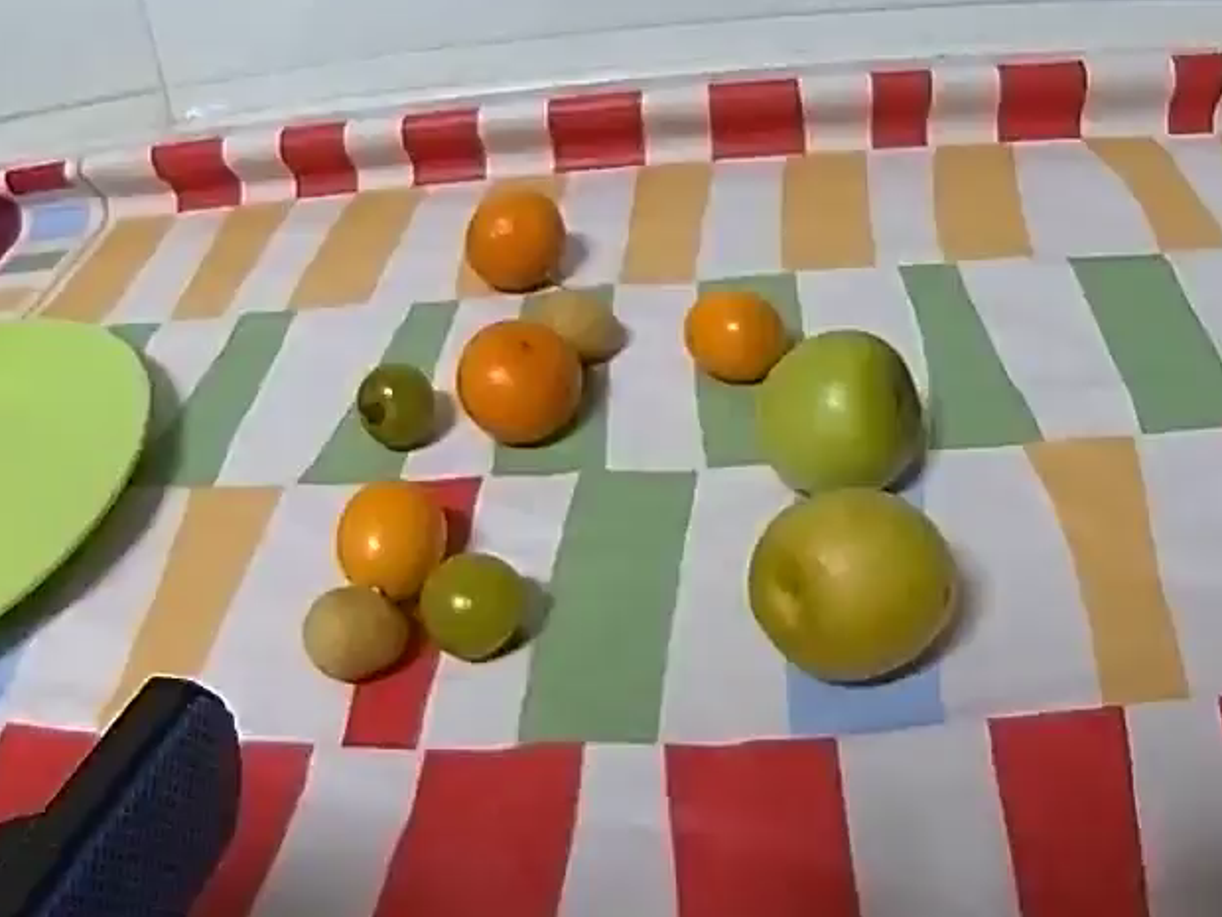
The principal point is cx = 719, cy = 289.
In cm, what is the displacement from the camera's optical center to the green apple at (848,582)? Use the axes x right, y down, z forward. (2.5, 6.1, 28.2)
